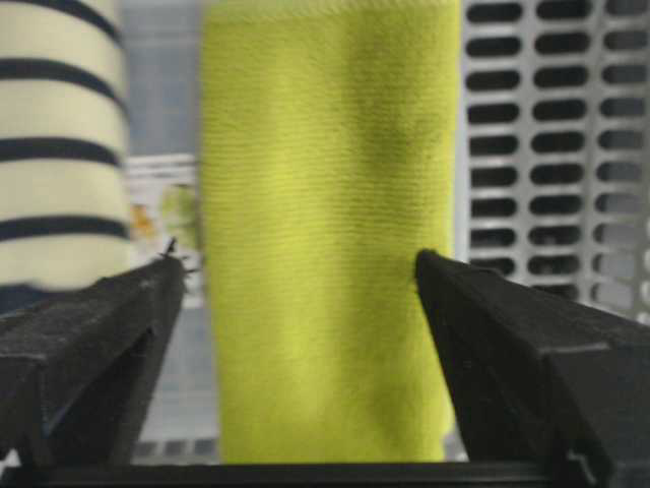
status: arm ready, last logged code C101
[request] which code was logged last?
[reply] code C101
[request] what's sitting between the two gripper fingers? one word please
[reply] fabric
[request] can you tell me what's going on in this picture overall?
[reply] a gripper's two fingers reach in from the bottom corners, with a yellow ribbed fabric item between them. there's a cream item with dark stripes on the left, and a grey plastic surface full of slots on the right.
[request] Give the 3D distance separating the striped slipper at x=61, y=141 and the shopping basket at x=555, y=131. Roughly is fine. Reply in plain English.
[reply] Around 0.21 m, point to point.
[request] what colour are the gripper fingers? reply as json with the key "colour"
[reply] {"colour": "black"}
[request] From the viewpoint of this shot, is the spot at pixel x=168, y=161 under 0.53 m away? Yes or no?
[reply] Yes
